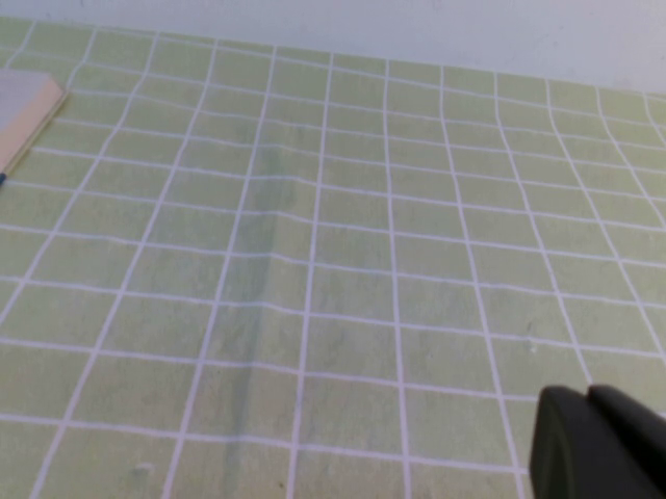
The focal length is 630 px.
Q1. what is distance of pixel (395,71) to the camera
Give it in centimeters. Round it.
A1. 53 centimeters or so.

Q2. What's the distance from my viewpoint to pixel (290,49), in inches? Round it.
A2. 21 inches, roughly.

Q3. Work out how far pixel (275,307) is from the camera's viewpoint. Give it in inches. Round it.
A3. Estimated at 13 inches.

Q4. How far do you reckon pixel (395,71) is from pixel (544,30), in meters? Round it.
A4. 0.13 meters or so.

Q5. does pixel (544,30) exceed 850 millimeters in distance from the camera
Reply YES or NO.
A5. NO

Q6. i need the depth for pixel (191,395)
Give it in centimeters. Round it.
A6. Somewhere near 28 centimeters.

